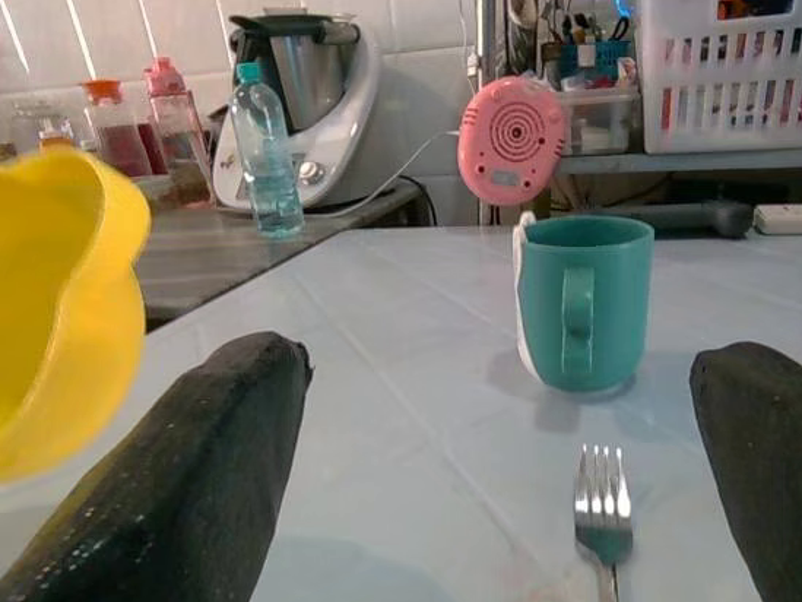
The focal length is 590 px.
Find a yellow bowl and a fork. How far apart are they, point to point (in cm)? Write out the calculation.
Yellow bowl: pixel (56, 406), depth ~ 16.0 cm
Fork: pixel (602, 498), depth ~ 25.5 cm
Gap in the image plane ~ 17.9 cm
Depth gap = 25.5 - 16.0 = 9.5 cm
Distance = sqrt(gap in the image plane**2 + depth gap**2) = sqrt(17.9**2 + 9.5**2) = 20.3 cm
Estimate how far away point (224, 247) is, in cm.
82.8
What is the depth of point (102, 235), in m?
0.17
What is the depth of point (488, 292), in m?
0.55
